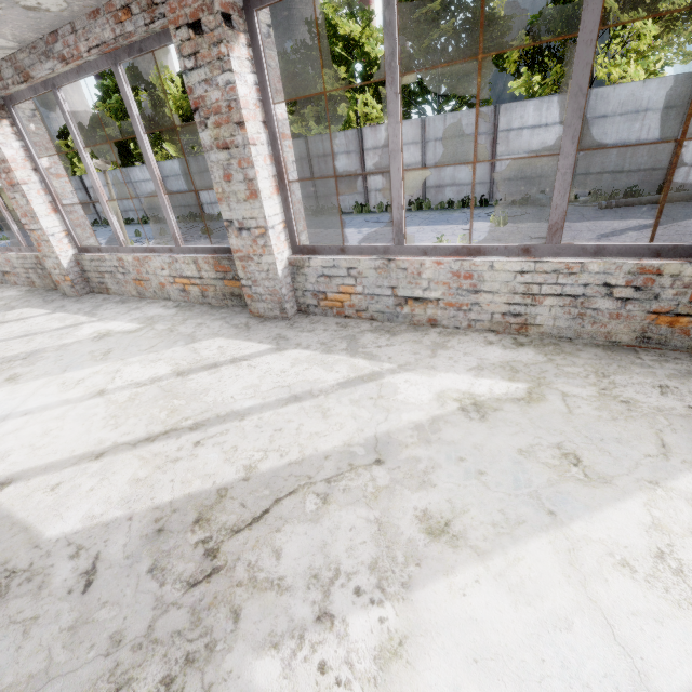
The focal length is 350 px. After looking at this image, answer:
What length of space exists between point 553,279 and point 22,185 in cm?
726

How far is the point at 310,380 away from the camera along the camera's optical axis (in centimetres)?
297

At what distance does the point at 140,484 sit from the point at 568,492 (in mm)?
2479

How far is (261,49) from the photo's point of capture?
3.07 meters

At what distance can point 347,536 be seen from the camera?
1.72m

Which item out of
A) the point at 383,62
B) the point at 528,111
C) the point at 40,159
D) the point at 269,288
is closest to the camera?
the point at 269,288

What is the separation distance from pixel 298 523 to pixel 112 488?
128 centimetres

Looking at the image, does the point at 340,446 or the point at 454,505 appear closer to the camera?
the point at 454,505

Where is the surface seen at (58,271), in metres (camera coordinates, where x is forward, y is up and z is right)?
(5.99, 1.28, -4.97)

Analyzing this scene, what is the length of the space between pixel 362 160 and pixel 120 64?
1494 cm

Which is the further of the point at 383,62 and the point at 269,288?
the point at 383,62

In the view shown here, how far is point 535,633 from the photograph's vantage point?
4.29 ft

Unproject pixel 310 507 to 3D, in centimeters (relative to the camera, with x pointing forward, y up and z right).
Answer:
(189, -88, -19)

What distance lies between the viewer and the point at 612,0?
13336 mm

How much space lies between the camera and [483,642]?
4.27 ft

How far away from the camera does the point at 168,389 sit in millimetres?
3109

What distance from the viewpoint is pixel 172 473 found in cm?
223

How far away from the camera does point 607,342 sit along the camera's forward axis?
9.45ft

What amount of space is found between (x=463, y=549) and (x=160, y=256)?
16.6 feet

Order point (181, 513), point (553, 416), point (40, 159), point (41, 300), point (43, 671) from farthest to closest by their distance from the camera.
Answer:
point (41, 300), point (40, 159), point (553, 416), point (181, 513), point (43, 671)

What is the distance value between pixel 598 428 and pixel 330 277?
2707 mm

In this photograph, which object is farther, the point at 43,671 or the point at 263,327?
the point at 263,327

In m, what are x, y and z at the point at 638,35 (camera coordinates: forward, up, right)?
(14.95, 13.43, 12.63)
